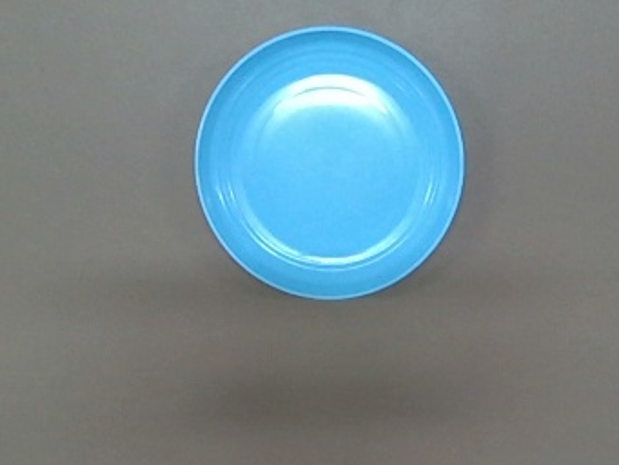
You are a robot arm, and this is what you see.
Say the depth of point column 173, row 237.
Roughly 56.1 cm
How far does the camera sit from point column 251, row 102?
Roughly 53.8 cm
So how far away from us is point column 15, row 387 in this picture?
Roughly 58.6 cm
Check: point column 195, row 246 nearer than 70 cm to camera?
Yes
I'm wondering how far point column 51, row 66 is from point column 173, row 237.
Roughly 15.3 cm
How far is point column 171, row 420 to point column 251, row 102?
Roughly 26.8 cm
